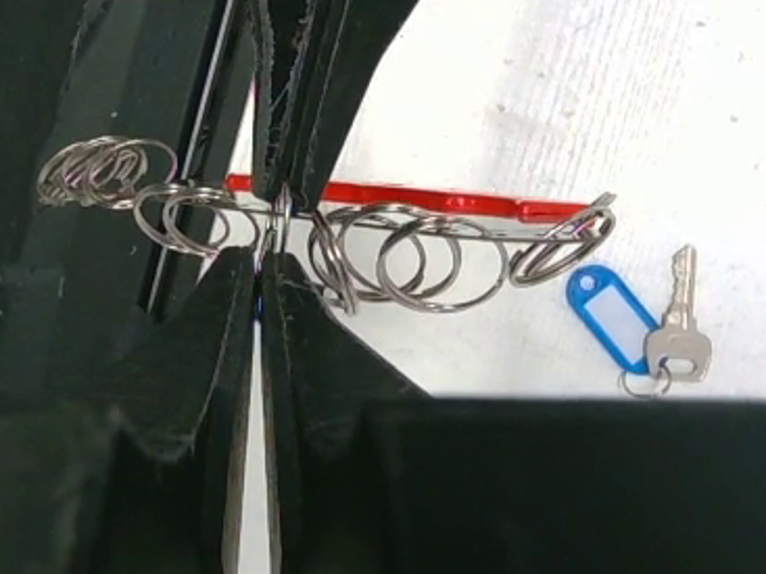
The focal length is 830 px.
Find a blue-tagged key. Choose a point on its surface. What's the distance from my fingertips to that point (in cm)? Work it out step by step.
Where the fingertips would meet: at (257, 272), depth ≈ 14.9 cm
Blue-tagged key: at (600, 295), depth ≈ 32.9 cm
Forward = object depth − fingertip depth = 32.9 − 14.9 = 18.0 cm
Right of the fingertips ≈ 13.4 cm
Down from the fingertips ≈ 3.2 cm
Straight-line distance = √(forward² + right² + down²) = √(18.0² + 13.4² + 3.2²) = 22.7 cm
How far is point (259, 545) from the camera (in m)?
0.36
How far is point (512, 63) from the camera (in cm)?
34.1
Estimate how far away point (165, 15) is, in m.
0.38
